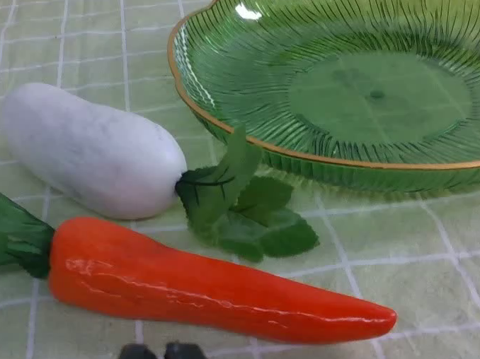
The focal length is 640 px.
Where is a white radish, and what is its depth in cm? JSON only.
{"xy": [107, 157], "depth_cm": 29.9}
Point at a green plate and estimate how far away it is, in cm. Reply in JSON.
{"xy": [403, 79], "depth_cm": 40.2}
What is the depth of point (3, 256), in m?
0.293
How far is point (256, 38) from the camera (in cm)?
42.9
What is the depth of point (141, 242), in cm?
27.5
